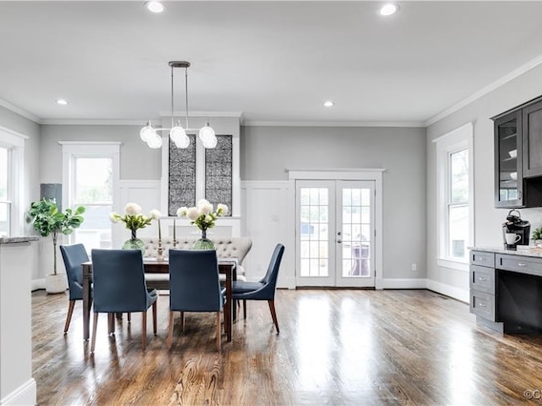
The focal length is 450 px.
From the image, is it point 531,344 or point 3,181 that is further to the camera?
point 3,181

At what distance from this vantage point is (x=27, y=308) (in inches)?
106

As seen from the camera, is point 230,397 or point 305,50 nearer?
point 230,397

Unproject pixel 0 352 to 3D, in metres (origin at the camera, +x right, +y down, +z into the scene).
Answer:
(-1.46, 0.80, 2.43)

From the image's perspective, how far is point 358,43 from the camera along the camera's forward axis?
14.0 ft

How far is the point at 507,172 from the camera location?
4.98 m

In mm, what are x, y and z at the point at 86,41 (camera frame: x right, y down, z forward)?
(-1748, -1532, 4257)

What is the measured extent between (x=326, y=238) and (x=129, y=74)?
13.7ft

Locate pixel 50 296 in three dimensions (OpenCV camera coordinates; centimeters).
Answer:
(-332, 141, 677)

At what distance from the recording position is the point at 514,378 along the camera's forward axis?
314 cm

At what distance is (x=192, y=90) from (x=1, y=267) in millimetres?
3937

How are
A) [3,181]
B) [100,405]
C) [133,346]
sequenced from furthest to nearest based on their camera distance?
[3,181] > [133,346] > [100,405]

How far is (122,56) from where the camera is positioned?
4.66 metres

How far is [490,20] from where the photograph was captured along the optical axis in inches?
147

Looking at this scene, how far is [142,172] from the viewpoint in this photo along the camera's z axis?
7635 millimetres

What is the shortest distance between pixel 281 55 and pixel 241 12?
3.27ft

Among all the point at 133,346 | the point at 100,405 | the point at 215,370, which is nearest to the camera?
the point at 100,405

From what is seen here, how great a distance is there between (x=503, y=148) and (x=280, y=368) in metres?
3.61

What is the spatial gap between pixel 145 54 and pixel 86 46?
1.83ft

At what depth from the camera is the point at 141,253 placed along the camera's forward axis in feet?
12.8

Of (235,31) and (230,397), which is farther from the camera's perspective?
(235,31)

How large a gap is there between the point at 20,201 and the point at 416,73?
6.11m

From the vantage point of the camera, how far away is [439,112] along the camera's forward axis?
703 centimetres
